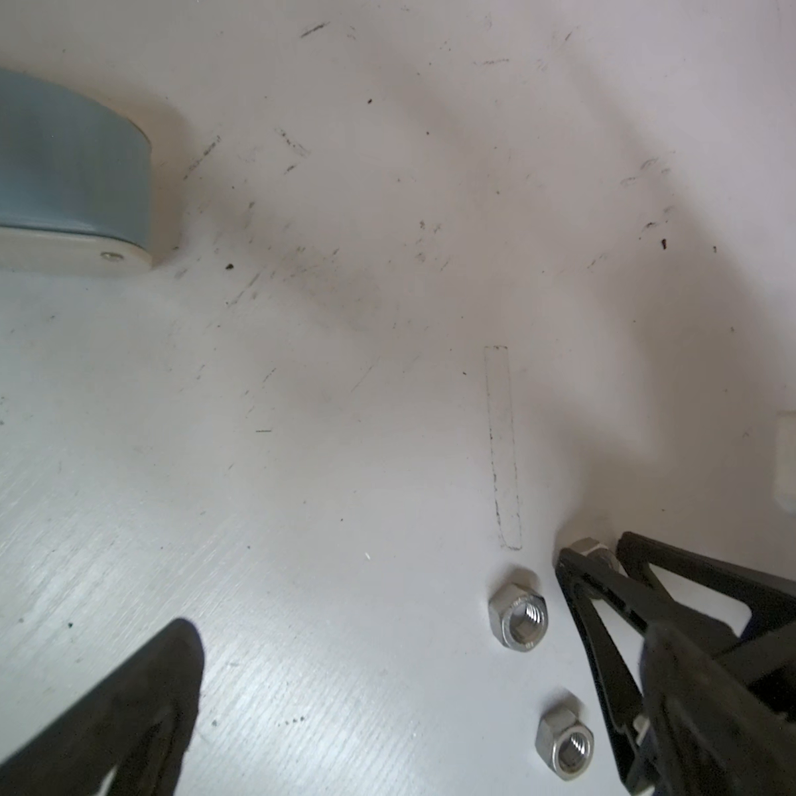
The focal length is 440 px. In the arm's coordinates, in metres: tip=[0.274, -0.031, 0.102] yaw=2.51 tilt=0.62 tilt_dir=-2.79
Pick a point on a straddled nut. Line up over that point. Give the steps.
Straddled nut: pixel (590, 549)
Going straight down, the gripper lands at: (334, 538)
Gap right in the image ≈ 0.124 m
Gap up in the image ≈ -0.015 m
Image right, in the arm's axes = (cos(yaw), sin(yaw)) = (cos(2.51), sin(2.51)) = (-0.807, 0.590)
Image up, in the arm's axes = (-sin(yaw), cos(yaw)) = (-0.590, -0.807)
Move = gap right × image right + gap up × image up = 0.124 × (-0.807, 0.590) + (-0.015) × (-0.590, -0.807) = (-0.091, 0.085) m
Target = tip + move = (0.274, -0.031) + (-0.091, 0.085) = (0.183, 0.054) m
Distance to move = √((-0.091)² + 0.085²) = 0.125 m
Lined up before moving (within 0.02 m)? 0.125 ≥ 0.02, so no
